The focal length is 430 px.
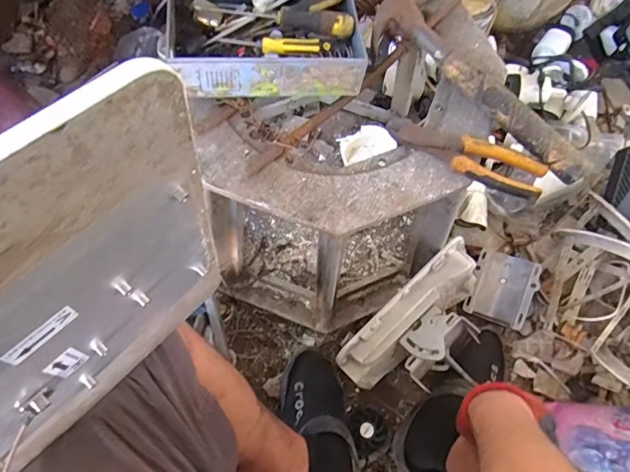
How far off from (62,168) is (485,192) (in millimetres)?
741

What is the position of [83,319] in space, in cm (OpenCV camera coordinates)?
(-13.7, 5.0, 25.5)

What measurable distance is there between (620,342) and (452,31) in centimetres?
61.0

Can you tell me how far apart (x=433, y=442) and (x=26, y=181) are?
648 mm

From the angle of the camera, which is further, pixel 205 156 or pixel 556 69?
pixel 556 69

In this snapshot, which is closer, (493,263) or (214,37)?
(214,37)

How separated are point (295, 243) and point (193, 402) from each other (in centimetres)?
44.9

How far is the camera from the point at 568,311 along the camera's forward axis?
0.753 metres

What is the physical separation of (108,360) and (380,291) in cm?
52.0

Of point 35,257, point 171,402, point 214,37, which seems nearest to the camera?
point 35,257

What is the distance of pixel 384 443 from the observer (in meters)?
0.717

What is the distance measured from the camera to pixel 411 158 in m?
0.483

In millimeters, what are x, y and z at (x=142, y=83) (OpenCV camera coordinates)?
(-65, -57, 161)

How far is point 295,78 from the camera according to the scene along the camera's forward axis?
0.475 meters

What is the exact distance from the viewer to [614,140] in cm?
85.2

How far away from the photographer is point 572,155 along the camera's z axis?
1.476ft

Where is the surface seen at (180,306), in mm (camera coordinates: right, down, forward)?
(-120, 63, 383)

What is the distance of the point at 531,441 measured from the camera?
1.143 ft

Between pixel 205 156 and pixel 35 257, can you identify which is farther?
pixel 205 156

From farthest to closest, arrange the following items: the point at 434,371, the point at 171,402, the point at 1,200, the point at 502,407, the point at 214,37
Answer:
the point at 434,371, the point at 214,37, the point at 502,407, the point at 171,402, the point at 1,200

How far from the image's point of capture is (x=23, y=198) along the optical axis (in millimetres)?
154

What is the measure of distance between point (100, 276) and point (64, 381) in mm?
111

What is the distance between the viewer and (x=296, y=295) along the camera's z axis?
764 millimetres
